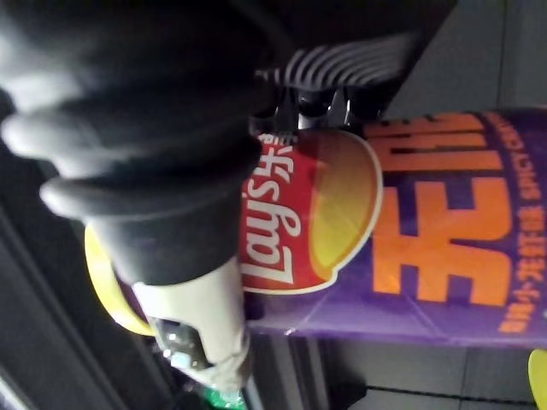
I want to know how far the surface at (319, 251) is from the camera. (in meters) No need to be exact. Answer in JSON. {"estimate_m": 0.08}
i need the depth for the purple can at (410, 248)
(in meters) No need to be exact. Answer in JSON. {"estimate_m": 0.08}
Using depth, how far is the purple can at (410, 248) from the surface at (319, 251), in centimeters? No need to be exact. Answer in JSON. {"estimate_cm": 3}
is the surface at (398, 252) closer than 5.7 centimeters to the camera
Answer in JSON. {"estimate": false}
